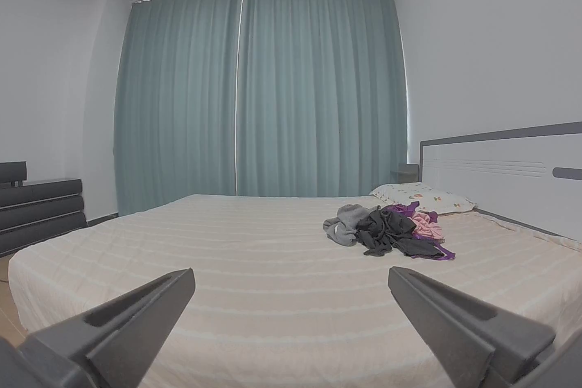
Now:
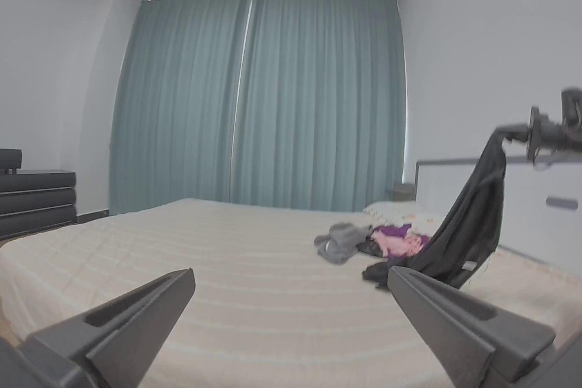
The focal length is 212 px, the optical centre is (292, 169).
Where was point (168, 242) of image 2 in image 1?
[177, 236]
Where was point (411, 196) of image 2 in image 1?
[416, 176]
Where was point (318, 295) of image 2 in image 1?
[330, 276]
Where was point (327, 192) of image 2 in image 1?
[333, 178]
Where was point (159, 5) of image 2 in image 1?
[150, 6]
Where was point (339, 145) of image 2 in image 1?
[341, 131]
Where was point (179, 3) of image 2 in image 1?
[170, 2]
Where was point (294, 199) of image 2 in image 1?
[300, 186]
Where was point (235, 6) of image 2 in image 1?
[227, 0]
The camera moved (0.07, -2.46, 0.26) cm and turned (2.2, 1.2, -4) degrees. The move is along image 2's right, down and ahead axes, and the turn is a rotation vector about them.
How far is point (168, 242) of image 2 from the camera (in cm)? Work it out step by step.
Same point in image 1: (177, 236)
Lens distortion: too large to triangulate
Depth: about 74.9 cm
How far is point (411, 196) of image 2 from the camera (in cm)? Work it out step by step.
Same point in image 1: (416, 176)
Lens distortion: too large to triangulate
Depth: about 170.3 cm
